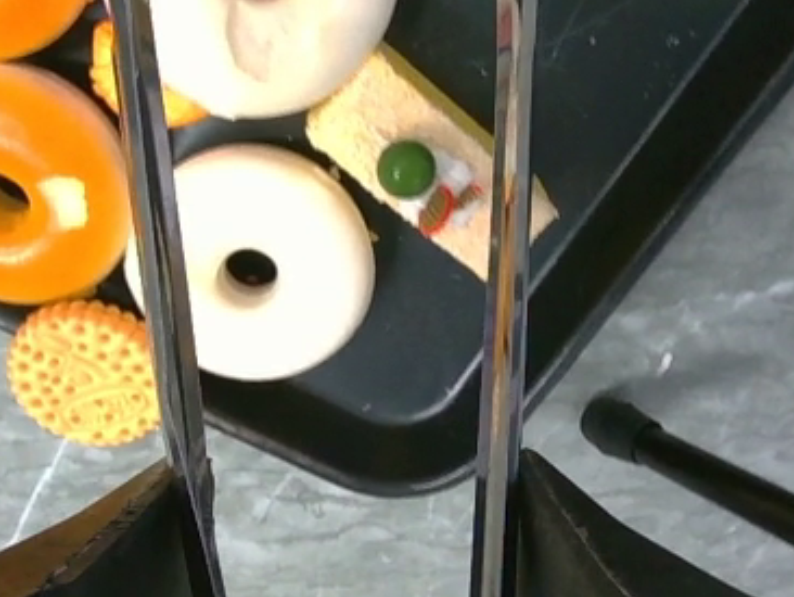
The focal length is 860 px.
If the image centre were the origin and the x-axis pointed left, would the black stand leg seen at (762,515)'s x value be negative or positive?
negative
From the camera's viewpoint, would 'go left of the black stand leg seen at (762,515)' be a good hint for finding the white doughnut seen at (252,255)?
yes
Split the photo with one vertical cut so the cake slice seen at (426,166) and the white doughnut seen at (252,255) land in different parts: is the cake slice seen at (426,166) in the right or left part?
right
